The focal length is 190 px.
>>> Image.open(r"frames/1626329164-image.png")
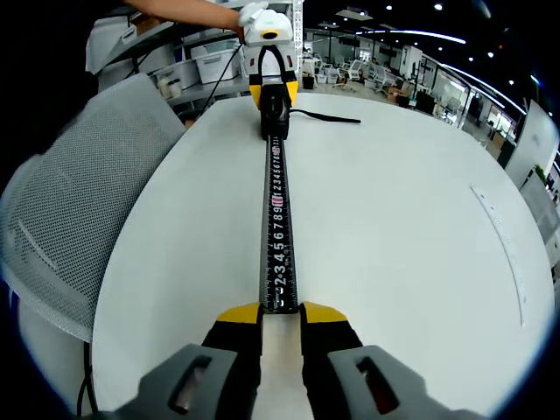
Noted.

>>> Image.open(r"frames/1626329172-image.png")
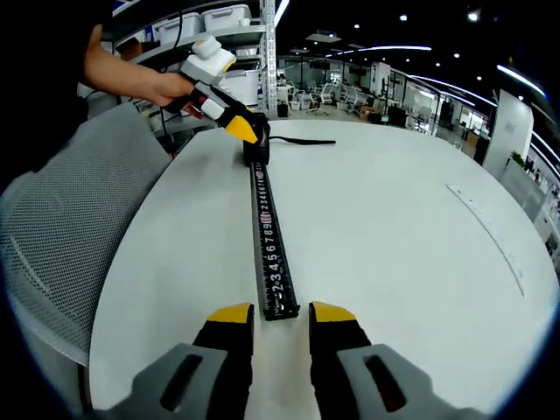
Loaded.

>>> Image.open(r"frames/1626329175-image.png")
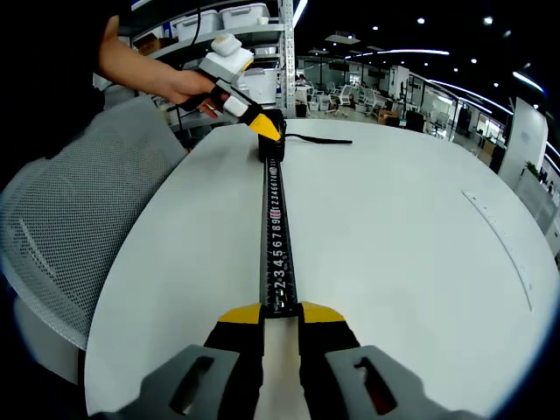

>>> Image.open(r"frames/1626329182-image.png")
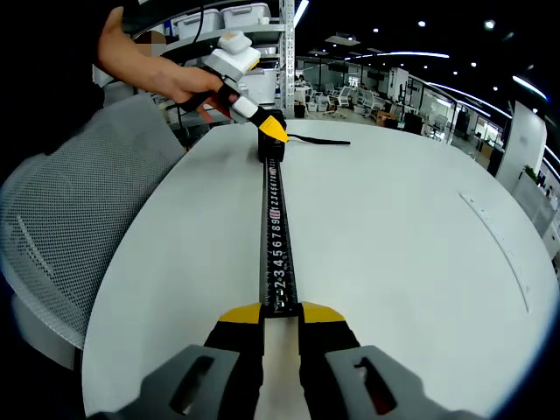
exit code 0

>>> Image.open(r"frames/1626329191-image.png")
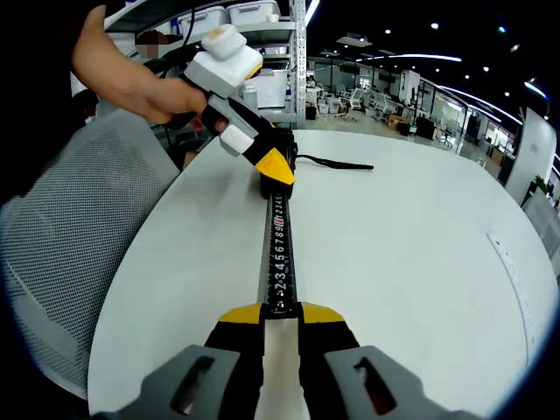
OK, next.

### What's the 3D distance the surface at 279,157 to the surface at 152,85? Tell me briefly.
They're about 18.4 cm apart.

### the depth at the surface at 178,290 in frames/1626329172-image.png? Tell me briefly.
The depth is 14.1 cm.

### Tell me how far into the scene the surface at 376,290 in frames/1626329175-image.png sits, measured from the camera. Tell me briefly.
Depth: 13.4 cm.

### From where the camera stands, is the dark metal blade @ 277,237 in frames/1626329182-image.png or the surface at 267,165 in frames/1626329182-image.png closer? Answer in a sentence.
The dark metal blade @ 277,237 in frames/1626329182-image.png is closer to the camera.

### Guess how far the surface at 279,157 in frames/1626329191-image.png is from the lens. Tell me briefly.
About 20.3 cm.

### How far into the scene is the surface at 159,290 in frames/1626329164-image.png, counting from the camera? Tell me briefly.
Looks like 13.2 cm.

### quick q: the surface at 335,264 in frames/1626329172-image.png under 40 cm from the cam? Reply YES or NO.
YES

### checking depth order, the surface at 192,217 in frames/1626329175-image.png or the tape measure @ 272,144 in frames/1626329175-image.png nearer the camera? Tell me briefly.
Pretty sure it's the surface at 192,217 in frames/1626329175-image.png.

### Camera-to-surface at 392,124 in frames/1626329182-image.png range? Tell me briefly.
Depth: 351.4 cm.

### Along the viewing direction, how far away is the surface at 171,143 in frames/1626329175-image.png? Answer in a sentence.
The camera is 34.9 cm from the surface at 171,143 in frames/1626329175-image.png.

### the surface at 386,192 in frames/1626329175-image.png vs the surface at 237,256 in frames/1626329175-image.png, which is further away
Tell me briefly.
That's the surface at 386,192 in frames/1626329175-image.png.

